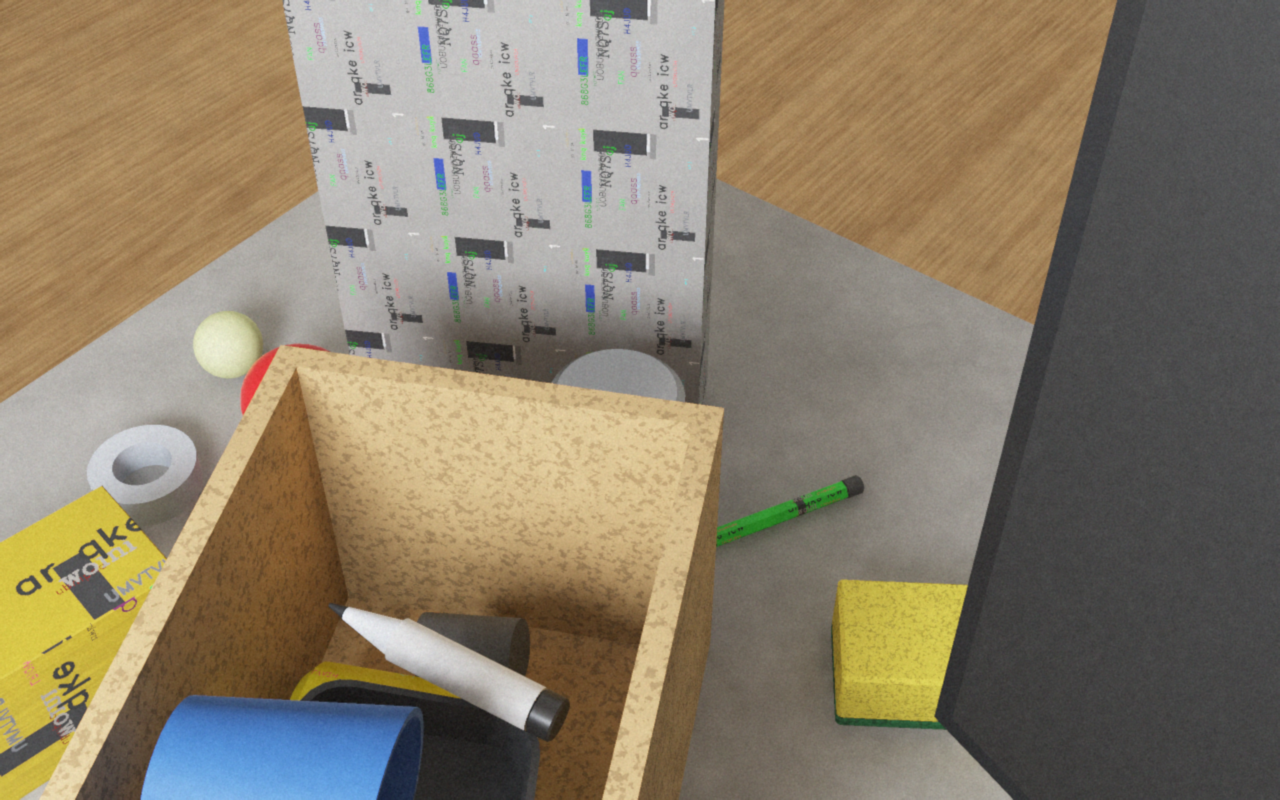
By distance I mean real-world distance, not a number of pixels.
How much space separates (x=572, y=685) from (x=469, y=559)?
0.081 meters

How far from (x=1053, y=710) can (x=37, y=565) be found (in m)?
0.455

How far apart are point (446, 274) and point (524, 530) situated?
15.2 cm

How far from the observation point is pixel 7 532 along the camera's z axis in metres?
0.814

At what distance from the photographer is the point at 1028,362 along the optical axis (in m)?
0.470

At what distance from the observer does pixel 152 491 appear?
0.810 m

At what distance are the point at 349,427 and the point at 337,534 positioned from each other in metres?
0.083

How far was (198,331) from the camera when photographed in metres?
0.877

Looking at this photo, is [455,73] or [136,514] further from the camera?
[136,514]

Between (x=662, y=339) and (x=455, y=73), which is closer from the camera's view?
(x=455, y=73)

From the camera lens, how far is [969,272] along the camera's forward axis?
2.302 m

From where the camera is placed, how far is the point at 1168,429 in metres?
0.429

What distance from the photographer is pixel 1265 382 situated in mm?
391

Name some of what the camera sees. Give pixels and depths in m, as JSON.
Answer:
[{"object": "ball", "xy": [228, 344], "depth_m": 0.869}]

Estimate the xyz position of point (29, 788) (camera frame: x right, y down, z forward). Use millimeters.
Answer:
(-285, 181, 701)

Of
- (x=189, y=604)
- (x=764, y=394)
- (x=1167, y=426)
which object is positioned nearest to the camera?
(x=1167, y=426)

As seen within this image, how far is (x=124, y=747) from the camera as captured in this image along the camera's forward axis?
0.545m

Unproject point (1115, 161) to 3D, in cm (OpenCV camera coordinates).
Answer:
(12.7, -6.4, 40.3)
